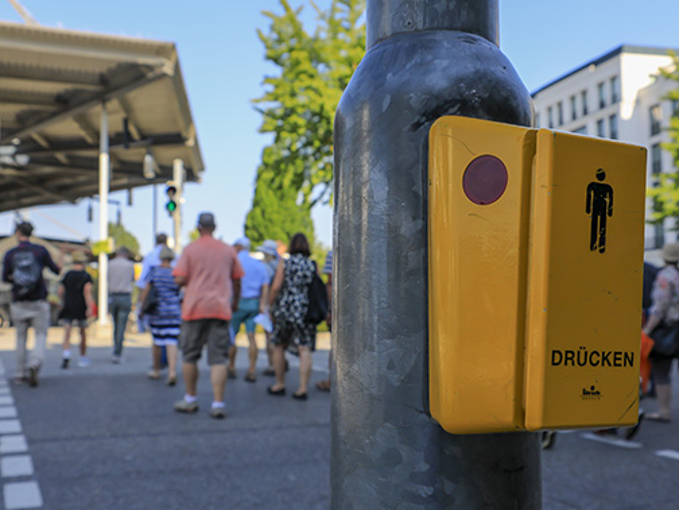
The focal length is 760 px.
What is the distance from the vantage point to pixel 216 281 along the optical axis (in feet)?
23.0

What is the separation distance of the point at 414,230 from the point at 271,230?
171ft

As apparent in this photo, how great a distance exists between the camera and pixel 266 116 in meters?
18.3

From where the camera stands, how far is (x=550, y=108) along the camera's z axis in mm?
63294

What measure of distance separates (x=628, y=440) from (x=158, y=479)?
143 inches

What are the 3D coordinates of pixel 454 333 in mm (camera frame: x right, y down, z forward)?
(179, 123, 1182)

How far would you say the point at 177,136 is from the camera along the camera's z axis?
26051mm

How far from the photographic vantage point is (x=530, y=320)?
119 centimetres

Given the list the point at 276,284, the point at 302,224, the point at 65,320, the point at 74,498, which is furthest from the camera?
the point at 302,224

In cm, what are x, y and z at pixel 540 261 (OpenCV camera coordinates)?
(31, 1, 119)

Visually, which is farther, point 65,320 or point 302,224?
point 302,224

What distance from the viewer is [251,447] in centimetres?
536

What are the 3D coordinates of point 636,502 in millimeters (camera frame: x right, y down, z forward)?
(1565, 1303, 4022)

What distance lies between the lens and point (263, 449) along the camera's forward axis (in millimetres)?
5268

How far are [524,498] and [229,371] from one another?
912 cm

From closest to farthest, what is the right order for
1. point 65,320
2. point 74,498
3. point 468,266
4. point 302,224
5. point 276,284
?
point 468,266
point 74,498
point 276,284
point 65,320
point 302,224

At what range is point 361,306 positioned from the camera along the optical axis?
130 centimetres

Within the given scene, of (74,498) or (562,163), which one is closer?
(562,163)

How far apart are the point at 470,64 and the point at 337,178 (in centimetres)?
31

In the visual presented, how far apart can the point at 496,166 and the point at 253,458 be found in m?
4.17

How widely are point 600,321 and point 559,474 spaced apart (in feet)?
12.4

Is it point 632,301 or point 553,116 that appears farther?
point 553,116

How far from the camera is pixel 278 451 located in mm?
5223
